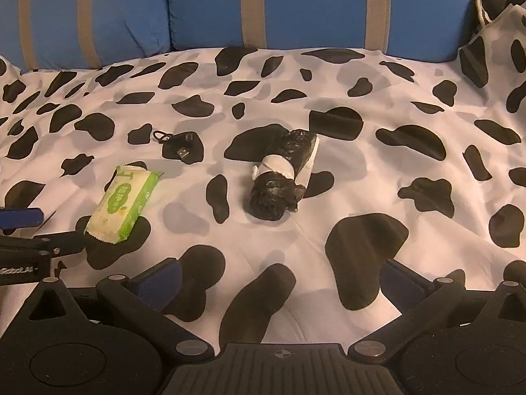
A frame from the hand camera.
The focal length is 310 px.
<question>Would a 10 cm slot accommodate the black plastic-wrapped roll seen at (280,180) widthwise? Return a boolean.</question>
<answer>true</answer>
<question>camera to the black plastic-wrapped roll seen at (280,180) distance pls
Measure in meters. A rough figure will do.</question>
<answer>0.28 m</answer>
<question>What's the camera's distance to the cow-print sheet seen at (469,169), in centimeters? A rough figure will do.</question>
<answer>31 cm</answer>
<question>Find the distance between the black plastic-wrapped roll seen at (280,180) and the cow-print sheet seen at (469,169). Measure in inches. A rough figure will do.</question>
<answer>9 in</answer>
